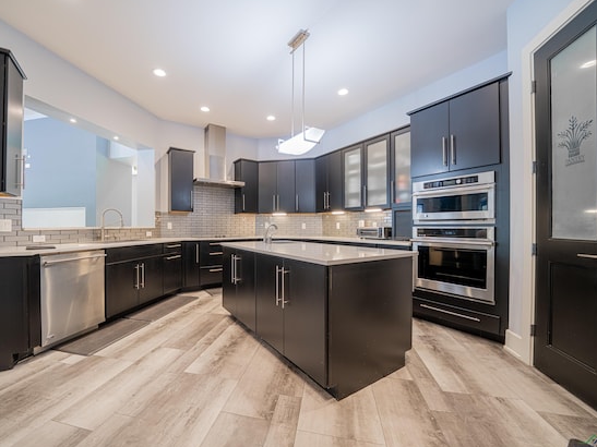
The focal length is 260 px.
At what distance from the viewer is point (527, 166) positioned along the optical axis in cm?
218

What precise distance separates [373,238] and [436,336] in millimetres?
1543

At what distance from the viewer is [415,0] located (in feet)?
7.14

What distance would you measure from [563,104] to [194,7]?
2881 millimetres

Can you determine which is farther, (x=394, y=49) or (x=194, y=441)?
(x=394, y=49)

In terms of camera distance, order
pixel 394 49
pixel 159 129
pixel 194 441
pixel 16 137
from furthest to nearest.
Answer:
pixel 159 129, pixel 394 49, pixel 16 137, pixel 194 441

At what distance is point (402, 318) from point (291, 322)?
33.7 inches

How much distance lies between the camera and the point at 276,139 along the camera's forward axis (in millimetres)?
5469

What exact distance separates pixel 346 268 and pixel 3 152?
2651 millimetres

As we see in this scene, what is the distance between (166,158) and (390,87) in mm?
3711

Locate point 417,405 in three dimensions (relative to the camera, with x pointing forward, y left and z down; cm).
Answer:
(160, -70, 109)

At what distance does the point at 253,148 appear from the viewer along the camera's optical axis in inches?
216

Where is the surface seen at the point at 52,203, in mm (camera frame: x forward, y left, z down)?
(4899, 5066, -417)

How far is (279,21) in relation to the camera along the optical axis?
230cm

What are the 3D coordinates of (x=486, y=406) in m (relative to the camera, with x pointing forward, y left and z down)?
(1.62, -1.10, 1.08)

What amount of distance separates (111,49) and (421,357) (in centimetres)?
421

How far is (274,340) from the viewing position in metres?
2.08

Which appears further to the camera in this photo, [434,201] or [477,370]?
[434,201]

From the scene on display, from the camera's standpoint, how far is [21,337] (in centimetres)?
182

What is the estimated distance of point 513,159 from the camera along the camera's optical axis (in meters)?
2.35

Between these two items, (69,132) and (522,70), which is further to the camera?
(69,132)

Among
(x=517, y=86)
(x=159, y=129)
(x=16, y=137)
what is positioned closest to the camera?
(x=16, y=137)

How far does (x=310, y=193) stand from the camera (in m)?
4.99
